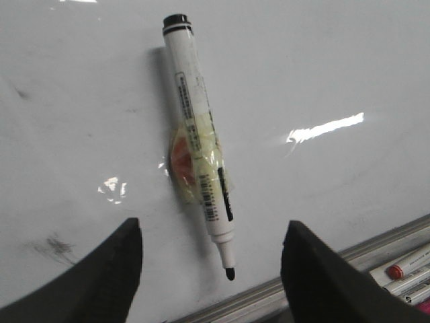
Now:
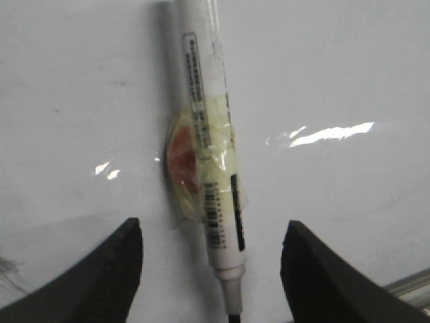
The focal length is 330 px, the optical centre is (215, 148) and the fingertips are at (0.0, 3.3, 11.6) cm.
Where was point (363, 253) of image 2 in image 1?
[332, 221]
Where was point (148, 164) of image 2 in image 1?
[157, 167]
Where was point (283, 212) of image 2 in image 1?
[264, 194]
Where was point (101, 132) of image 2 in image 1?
[122, 147]
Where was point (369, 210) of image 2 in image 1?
[334, 187]
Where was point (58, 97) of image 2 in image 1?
[90, 125]
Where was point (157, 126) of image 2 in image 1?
[162, 139]
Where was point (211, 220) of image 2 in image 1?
[206, 201]
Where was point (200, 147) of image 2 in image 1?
[194, 150]
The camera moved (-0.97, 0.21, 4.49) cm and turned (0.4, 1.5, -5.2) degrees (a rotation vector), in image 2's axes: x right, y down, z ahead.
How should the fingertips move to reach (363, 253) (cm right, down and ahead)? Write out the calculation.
Same point in image 1: (332, 221)
Lens distortion: small
With the camera's turn undone = (332, 221) rotated by (-0.4, -1.5, 5.2) degrees = (315, 233)
Parallax in x = 315 - 363 = -48 px
Pixels from centre = 315 - 215 = 100 px
Depth = (focal length × move right - pixels from centre × move ahead) / parallax = (330 × (-0.97) - 100 × 4.49) / (-48) = (-320.1 - 449) / (-48) = -769.1 / (-48) = 16.0 cm
Right of the camera = (x - centre x) × depth / focal length = (363 - 215) × 16.0 / 330 = 7.2 cm
Down from the camera = (y - centre y) × depth / focal length = (253 - 148) × 16.0 / 330 = 5.1 cm
Offset = (right, down, depth) - fingertips = (7.2, 5.1, 16.0) - (0.0, 3.3, 11.6) = (7.2, 1.8, 4.4) cm
Would the fingertips close on that exact spot? no
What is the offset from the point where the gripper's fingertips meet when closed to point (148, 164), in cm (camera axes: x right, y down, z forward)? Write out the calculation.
Same point in image 1: (157, 167)
Lens distortion: small
With the camera's turn undone = (157, 167) rotated by (-0.4, -1.5, 5.2) degrees = (146, 164)
Parallax in x = 146 - 148 = -2 px, too small to triangulate
Depth ≈ 12.7 cm
Right of the camera = (x - centre x) × depth / focal length = (148 - 215) × 12.7 / 330 = -2.6 cm
Down from the camera = (y - centre y) × depth / focal length = (164 - 148) × 12.7 / 330 = 0.6 cm
Offset = (right, down, depth) - fingertips = (-2.6, 0.6, 12.7) - (0.0, 3.3, 11.6) = (-2.6, -2.7, 1.1) cm
Would the fingertips close on that exact spot? no
